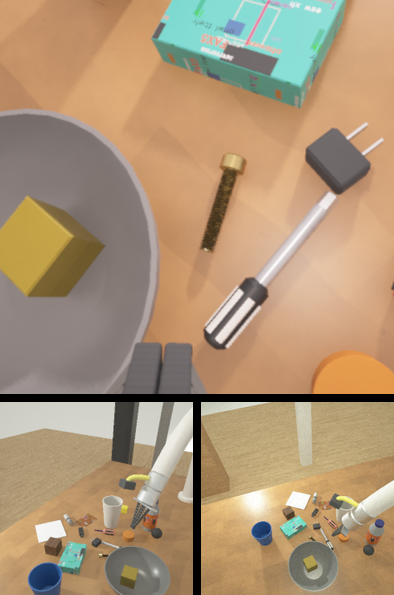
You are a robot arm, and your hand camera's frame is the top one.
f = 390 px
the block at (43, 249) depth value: 21.3 centimetres.
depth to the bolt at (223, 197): 23.2 centimetres.
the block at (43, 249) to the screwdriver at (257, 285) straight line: 11.9 centimetres.
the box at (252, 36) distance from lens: 23.7 centimetres.
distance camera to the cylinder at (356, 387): 18.3 centimetres.
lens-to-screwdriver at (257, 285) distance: 21.0 centimetres.
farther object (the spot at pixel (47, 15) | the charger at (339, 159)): The spot at pixel (47, 15).
